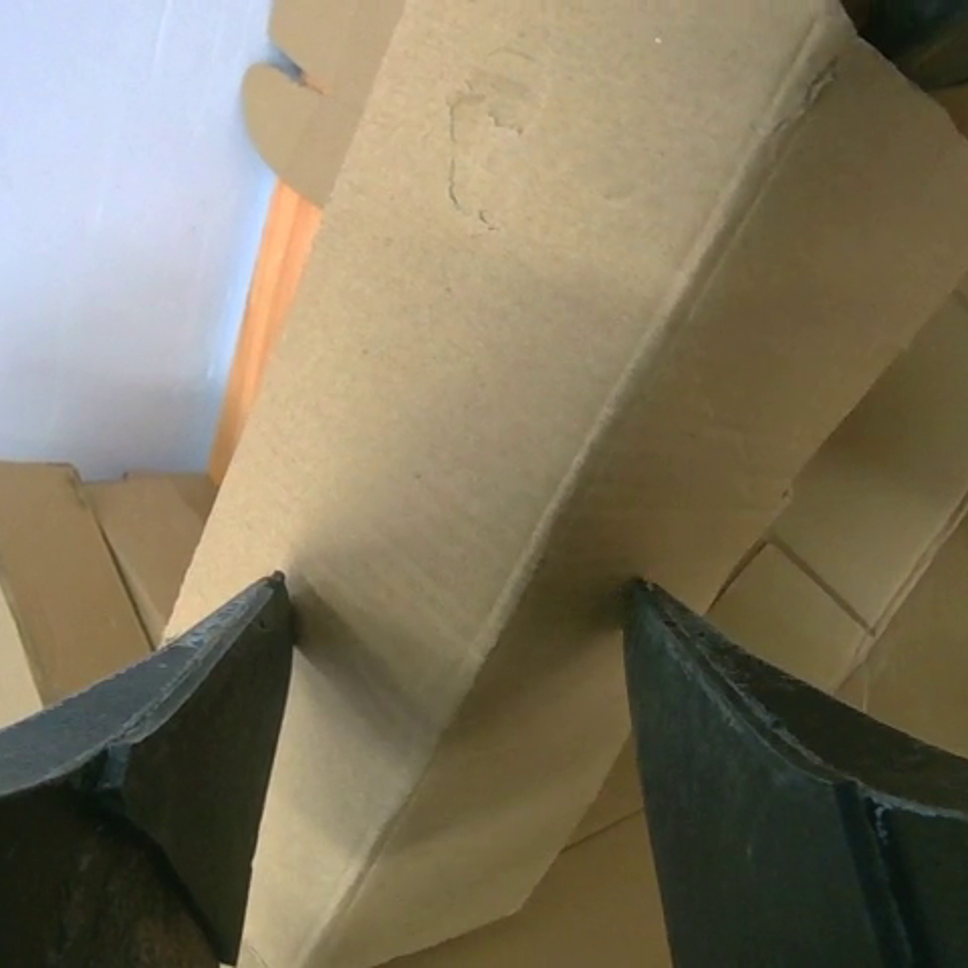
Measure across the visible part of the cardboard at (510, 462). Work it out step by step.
Physical size ≈ 8.9 cm
Endpoints: (295, 312), (710, 602)
Size in the image = √((710 − 295)² + (602 − 312)²) = 506 px
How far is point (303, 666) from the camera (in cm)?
14.7
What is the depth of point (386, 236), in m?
0.132
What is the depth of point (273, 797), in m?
0.153
